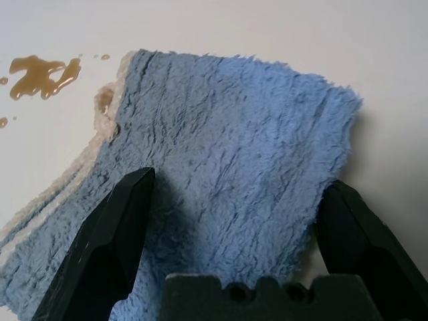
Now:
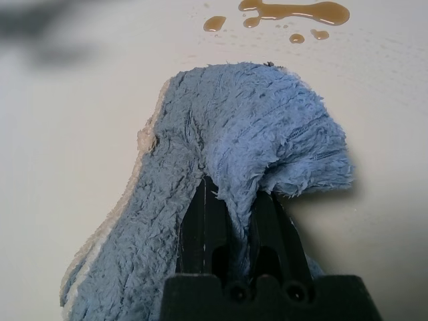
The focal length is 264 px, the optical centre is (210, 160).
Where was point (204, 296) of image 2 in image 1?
on the gripper
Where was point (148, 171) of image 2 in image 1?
moved
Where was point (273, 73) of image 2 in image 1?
moved
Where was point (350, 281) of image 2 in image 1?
on the gripper
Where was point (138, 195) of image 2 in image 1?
moved
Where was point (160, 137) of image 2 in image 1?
moved
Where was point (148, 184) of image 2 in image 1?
moved
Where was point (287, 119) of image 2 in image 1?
moved
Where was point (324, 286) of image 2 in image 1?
on the gripper
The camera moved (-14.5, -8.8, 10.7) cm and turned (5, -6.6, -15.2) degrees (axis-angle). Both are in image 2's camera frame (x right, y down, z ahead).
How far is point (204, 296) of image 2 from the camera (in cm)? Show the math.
Match in image 1: it moves with the camera, so can't triangulate
Depth ≈ 6.0 cm
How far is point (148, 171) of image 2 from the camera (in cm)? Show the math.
Match in image 1: it moved, so can't triangulate
Depth ≈ 12.6 cm
